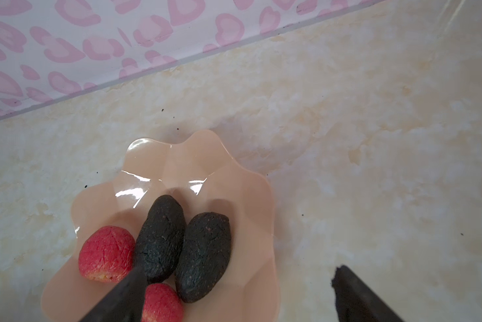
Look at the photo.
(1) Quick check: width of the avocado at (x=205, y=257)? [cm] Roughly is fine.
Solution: 5
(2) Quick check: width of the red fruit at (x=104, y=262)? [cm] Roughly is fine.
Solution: 5
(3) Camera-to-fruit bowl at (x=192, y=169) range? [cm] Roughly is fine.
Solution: 28
